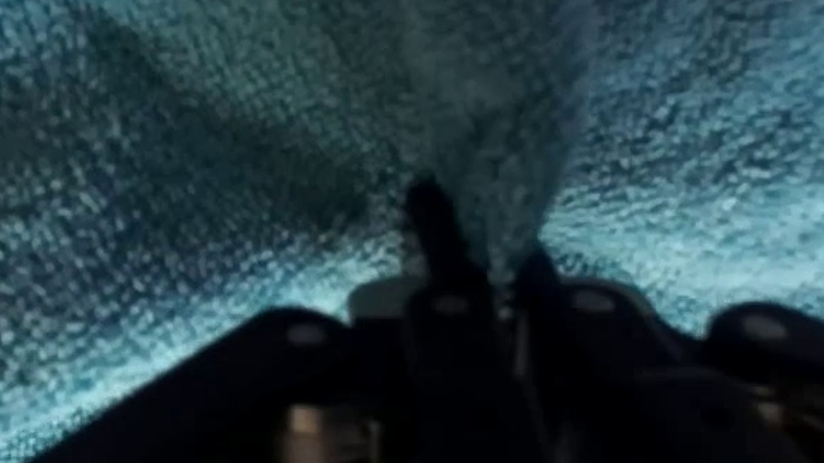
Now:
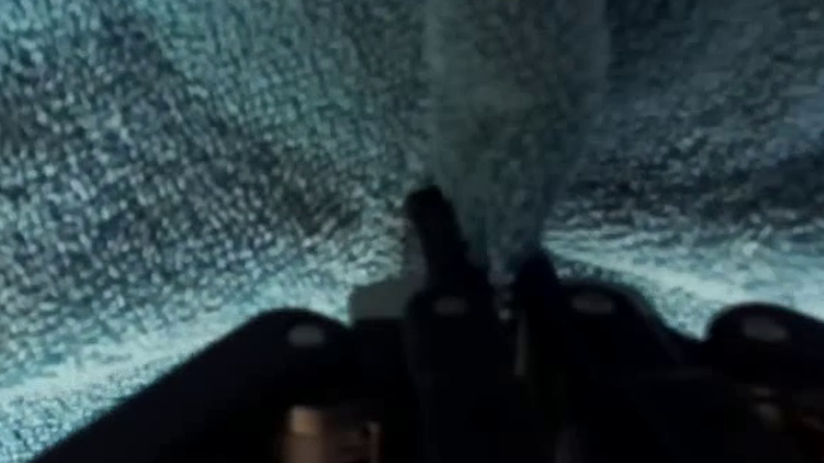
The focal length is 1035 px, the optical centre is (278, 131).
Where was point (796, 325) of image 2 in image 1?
on the gripper
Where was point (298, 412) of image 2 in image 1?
on the gripper
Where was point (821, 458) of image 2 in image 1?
on the gripper
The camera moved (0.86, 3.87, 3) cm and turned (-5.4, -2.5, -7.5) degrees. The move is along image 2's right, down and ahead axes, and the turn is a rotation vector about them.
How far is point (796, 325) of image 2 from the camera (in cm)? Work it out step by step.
In image 1: it moves with the camera, so can't triangulate
Depth ≈ 12.0 cm
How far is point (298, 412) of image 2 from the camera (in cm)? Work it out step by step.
In image 1: it moves with the camera, so can't triangulate
Depth ≈ 11.5 cm
